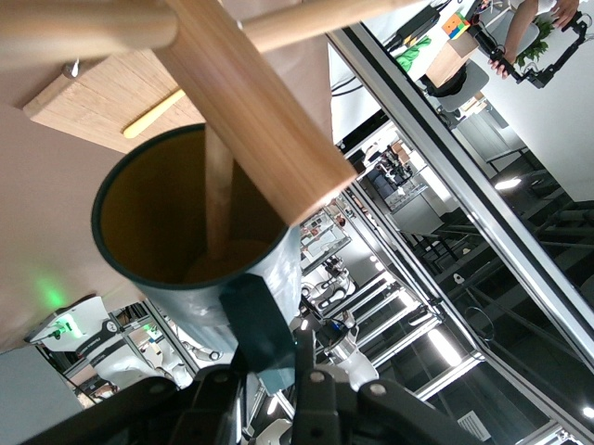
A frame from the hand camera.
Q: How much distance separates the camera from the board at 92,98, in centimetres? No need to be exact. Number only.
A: 40
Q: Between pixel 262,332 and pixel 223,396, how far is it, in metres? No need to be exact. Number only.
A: 0.02
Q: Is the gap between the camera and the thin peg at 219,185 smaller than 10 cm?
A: nope
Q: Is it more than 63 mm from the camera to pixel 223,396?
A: yep
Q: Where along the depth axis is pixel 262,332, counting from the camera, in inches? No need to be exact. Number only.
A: 5
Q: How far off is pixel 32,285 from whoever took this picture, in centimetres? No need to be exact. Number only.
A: 76
